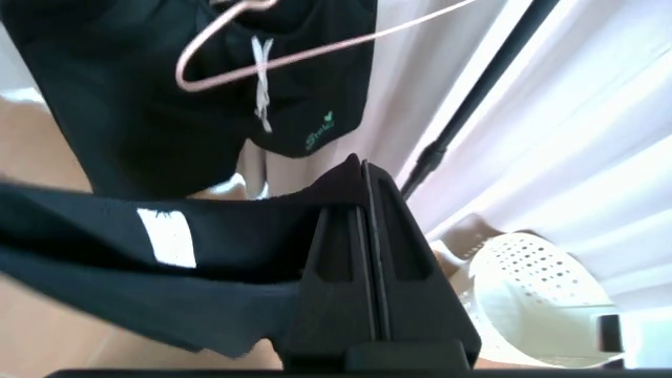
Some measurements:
In this image, the depth of point 642,287 is roughly 43 inches.
The depth of point 62,321 is 42 inches.
Point 285,41 appears at a camera distance of 16 inches.
The camera is separated from point 484,64 by 23 inches.
